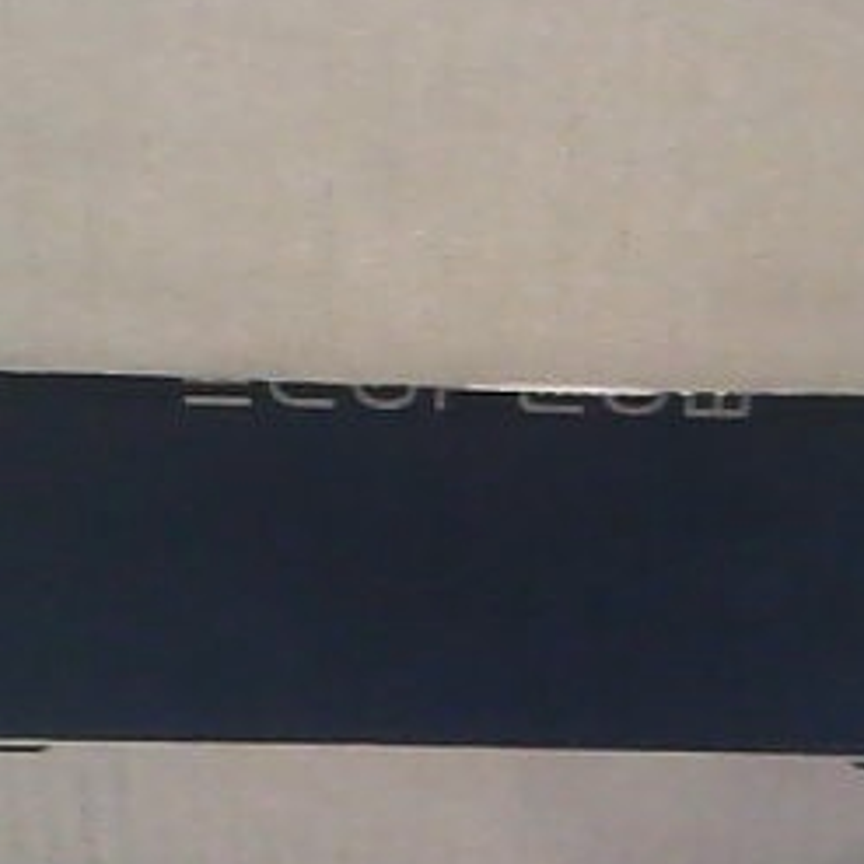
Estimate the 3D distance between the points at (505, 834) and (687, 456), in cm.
8.0
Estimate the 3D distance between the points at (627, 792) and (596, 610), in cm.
3.8
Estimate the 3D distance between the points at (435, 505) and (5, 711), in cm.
8.0
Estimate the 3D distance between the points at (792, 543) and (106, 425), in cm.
10.6
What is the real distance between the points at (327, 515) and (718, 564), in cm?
6.1
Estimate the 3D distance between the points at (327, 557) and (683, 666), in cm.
6.0
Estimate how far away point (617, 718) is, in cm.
28.3
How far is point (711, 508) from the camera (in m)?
0.26
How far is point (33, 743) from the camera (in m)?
0.28
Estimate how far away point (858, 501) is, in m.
0.26
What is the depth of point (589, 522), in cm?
26.4
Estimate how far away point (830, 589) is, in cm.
27.1
